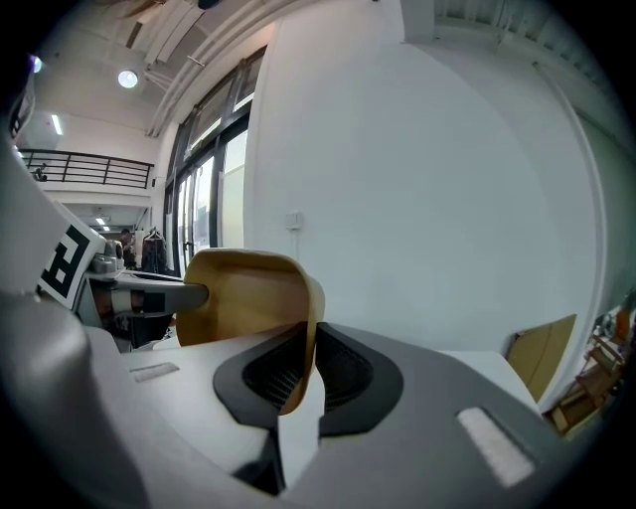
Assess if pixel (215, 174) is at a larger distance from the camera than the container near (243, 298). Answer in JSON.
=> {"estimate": true}
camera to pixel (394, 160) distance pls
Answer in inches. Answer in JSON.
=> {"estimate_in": 20.1}
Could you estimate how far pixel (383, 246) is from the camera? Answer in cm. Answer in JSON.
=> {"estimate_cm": 55.9}
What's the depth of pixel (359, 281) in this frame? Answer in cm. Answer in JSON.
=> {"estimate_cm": 60.7}
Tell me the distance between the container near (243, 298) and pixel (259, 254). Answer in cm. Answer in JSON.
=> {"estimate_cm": 5.7}
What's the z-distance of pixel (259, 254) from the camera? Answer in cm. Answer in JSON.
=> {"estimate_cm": 13.4}
